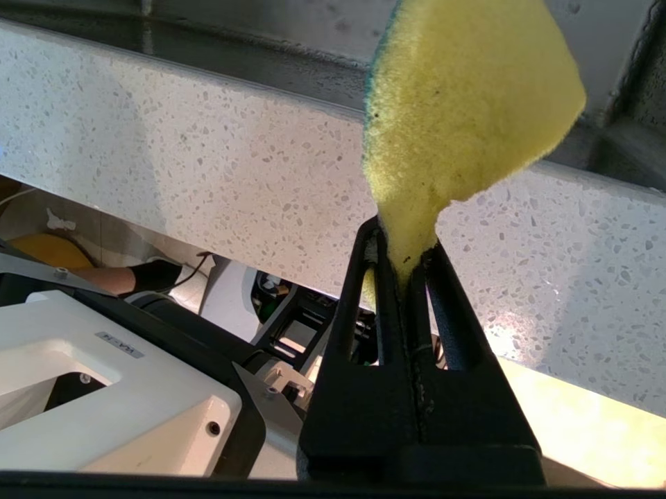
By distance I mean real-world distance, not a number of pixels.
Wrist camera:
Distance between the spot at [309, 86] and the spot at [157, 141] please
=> 3.7 in
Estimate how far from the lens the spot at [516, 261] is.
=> 8.2 in
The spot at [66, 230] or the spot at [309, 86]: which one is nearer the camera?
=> the spot at [309, 86]
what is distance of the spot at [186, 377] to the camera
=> 13.6 in
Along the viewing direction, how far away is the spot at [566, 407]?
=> 44.1 in
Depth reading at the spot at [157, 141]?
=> 10.4 in
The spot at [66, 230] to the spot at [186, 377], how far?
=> 58.7 in
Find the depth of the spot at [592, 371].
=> 8.3 in
